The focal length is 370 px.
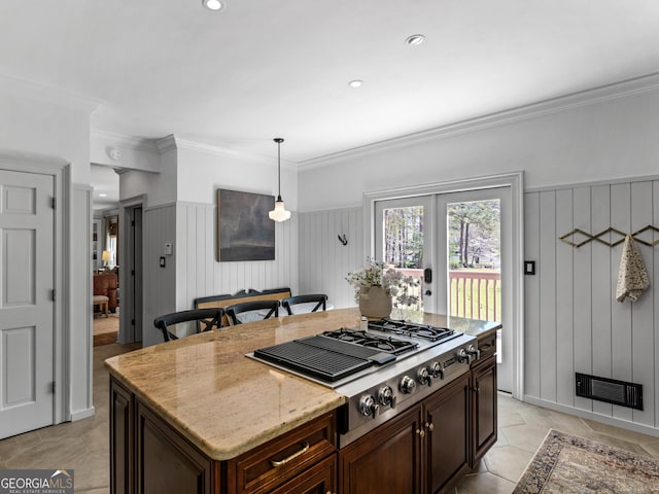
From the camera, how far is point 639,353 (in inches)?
108

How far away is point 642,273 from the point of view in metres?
2.68

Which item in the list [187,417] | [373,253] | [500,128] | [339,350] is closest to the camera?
[187,417]

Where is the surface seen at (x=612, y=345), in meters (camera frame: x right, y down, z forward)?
(2.20, 0.76, 2.86)

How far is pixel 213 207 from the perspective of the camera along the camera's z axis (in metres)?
4.40

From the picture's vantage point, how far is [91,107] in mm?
3072

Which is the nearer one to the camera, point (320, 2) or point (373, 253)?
point (320, 2)

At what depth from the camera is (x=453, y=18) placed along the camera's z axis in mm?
1985

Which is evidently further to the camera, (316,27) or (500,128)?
(500,128)

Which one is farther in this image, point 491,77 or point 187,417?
point 491,77

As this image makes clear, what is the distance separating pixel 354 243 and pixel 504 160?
76.7 inches

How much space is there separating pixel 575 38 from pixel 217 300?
3.96 meters

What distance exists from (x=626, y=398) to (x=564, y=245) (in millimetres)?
1232

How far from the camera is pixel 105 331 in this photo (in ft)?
20.6

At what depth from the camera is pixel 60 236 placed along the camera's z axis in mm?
2938

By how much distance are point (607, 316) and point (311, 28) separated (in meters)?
3.00

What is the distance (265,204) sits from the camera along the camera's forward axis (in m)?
4.84

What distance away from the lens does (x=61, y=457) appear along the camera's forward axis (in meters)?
2.45

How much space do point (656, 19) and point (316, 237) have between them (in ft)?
12.6

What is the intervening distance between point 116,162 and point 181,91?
1.59 m

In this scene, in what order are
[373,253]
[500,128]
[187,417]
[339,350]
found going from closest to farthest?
1. [187,417]
2. [339,350]
3. [500,128]
4. [373,253]

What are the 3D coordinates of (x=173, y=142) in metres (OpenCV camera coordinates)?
(-1.73, -1.16, 4.07)

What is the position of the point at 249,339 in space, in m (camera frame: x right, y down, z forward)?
(-0.44, 0.50, 2.01)
